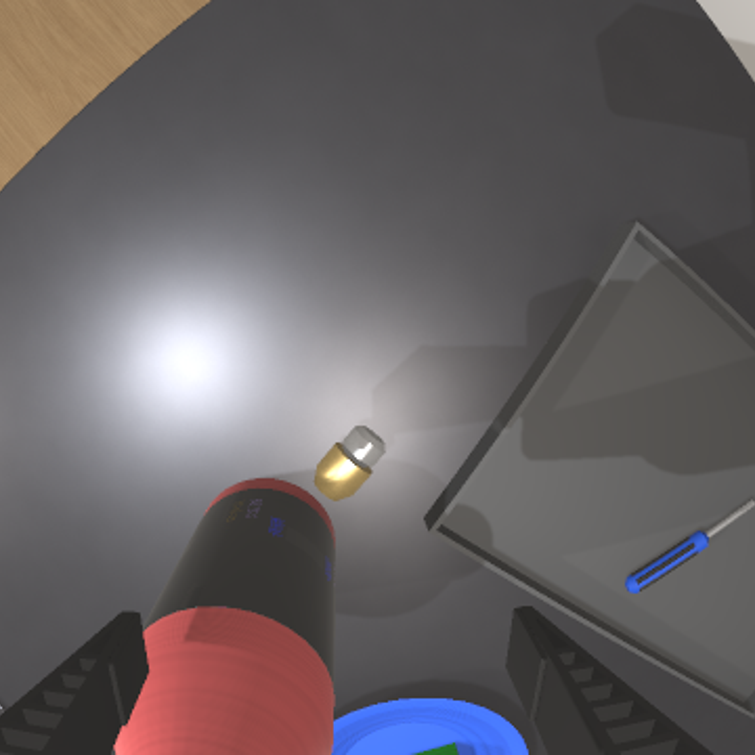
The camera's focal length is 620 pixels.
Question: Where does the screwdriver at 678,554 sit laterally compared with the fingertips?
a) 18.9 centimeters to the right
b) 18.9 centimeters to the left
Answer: a

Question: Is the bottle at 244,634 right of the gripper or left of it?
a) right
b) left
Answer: b

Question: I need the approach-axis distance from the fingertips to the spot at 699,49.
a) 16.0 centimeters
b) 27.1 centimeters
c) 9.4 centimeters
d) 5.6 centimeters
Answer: a

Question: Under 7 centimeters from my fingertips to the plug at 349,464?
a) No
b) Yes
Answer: a

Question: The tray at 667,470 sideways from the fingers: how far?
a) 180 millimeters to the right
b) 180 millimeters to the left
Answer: a

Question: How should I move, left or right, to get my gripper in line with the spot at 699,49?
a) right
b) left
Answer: a

